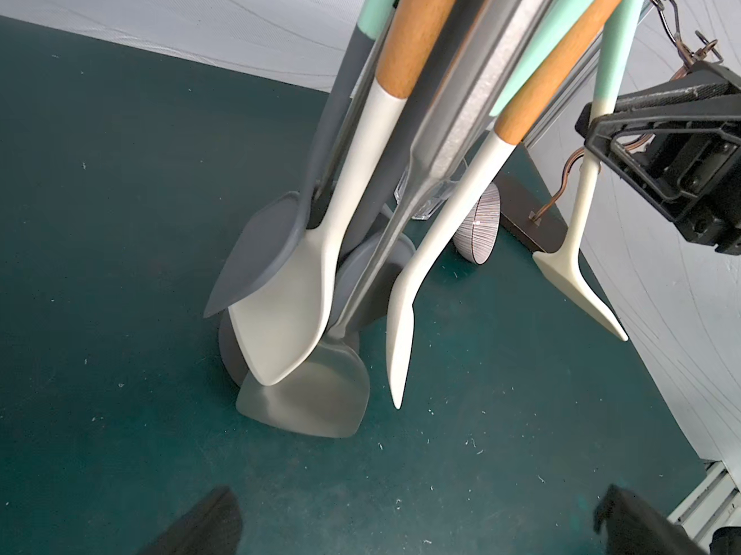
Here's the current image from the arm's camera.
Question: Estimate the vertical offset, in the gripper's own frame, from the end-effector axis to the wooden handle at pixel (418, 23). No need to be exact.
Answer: 11 centimeters up

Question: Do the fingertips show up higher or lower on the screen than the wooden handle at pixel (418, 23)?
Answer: Lower

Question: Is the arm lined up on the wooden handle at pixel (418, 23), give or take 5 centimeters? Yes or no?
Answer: No

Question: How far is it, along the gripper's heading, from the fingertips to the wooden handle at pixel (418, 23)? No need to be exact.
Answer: 8 centimeters

